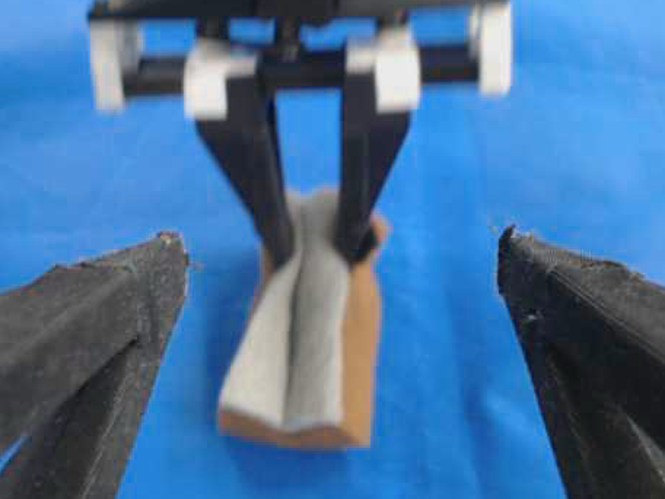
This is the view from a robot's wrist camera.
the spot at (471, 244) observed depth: 0.407 m
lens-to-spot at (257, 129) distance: 0.272 m
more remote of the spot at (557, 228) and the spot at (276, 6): The spot at (557, 228)
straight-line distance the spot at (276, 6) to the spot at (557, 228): 0.206 m
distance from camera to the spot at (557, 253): 0.146 m
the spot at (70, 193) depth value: 0.417 m
